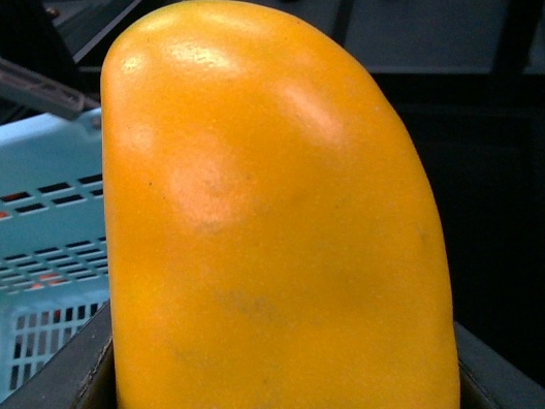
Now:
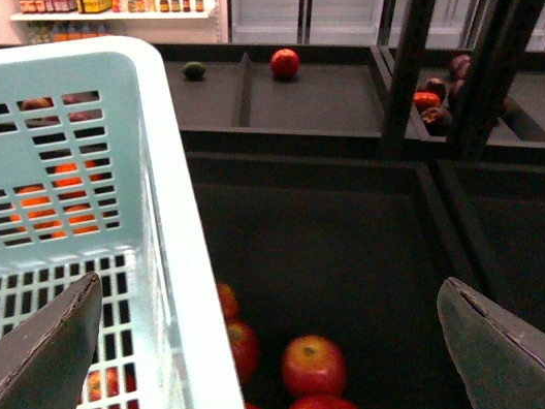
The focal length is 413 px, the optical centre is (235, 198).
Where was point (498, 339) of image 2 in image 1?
on the gripper
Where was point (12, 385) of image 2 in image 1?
on the gripper
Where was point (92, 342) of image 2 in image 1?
on the gripper
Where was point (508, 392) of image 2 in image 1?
on the gripper
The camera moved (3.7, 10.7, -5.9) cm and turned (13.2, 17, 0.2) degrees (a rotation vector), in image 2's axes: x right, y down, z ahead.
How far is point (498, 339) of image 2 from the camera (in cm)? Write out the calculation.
Match in image 1: it moves with the camera, so can't triangulate
Depth by eye ≈ 7.9 cm
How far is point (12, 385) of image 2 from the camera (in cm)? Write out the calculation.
Match in image 1: it moves with the camera, so can't triangulate
Depth by eye ≈ 6.6 cm
